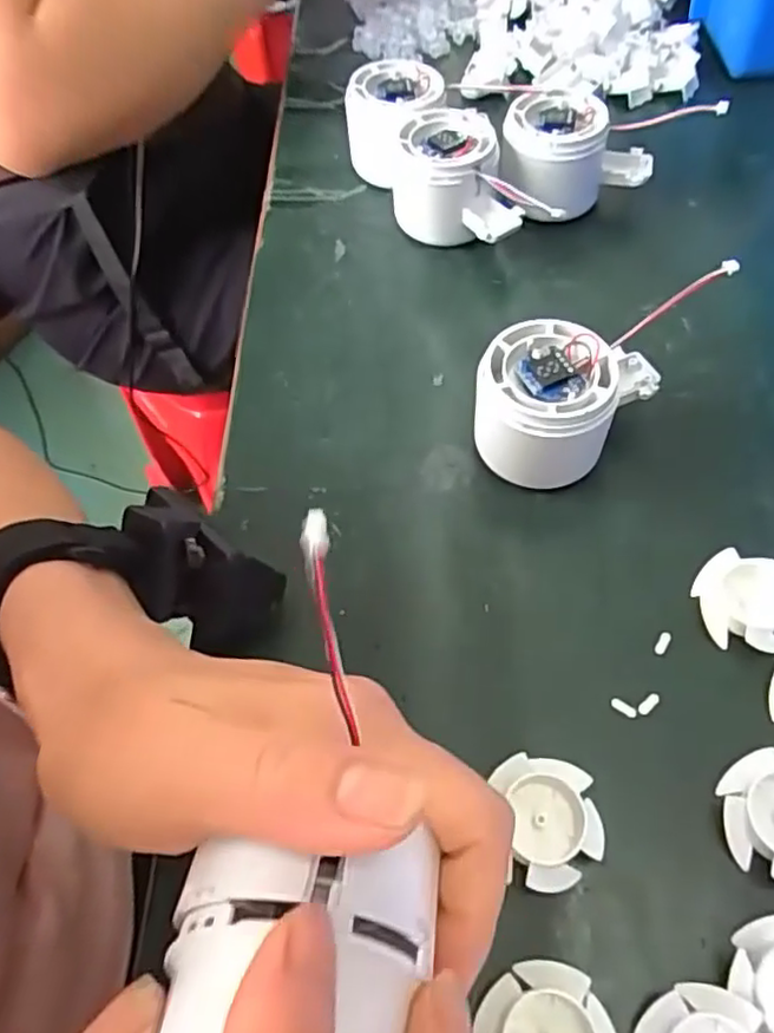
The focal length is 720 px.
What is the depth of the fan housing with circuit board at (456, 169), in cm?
40.7
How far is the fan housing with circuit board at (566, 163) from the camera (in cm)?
41.8
